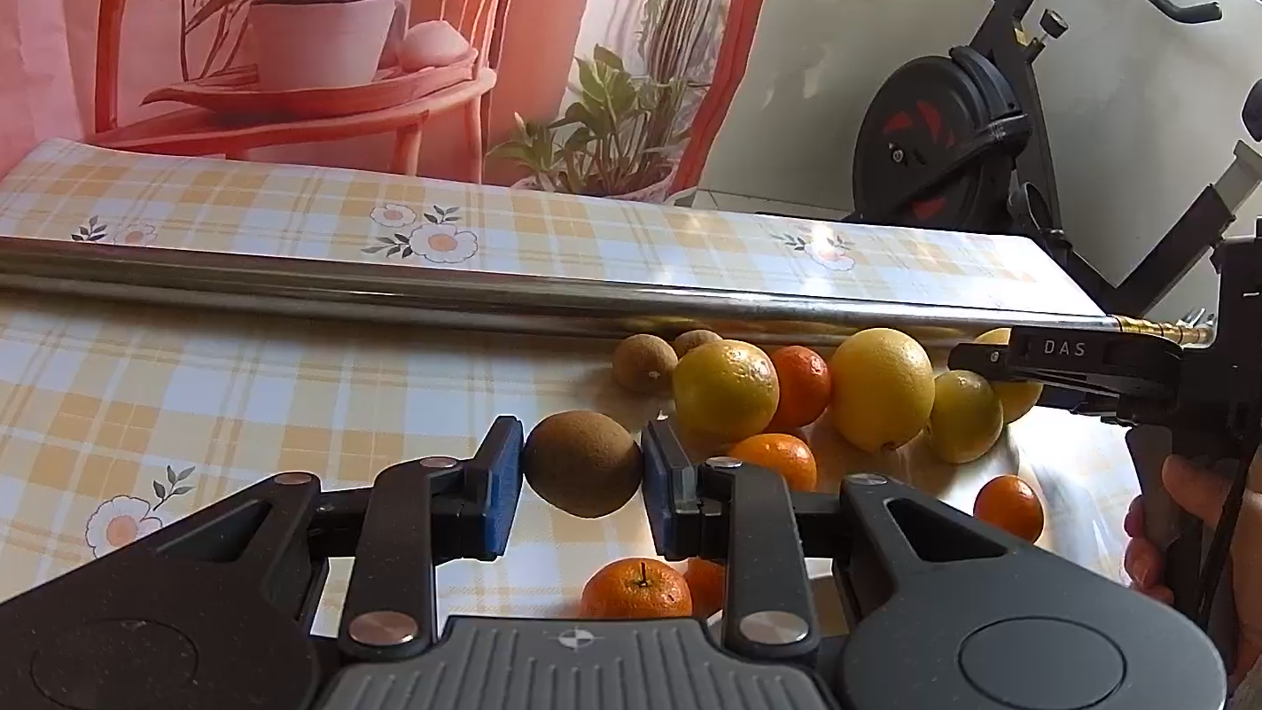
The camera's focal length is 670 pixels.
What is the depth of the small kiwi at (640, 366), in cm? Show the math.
Actual size ≈ 2.6 cm
Opposite edges: (630, 390), (654, 336)
Apparent size = √((654 − 630)² + (390 − 336)²) = 59 px
Distance = focal length × actual size ÷ apparent size = 670 × 2.6 ÷ 59 = 29.5 cm
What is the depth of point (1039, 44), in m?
0.918
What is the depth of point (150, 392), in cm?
23.5
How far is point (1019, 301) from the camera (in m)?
0.461
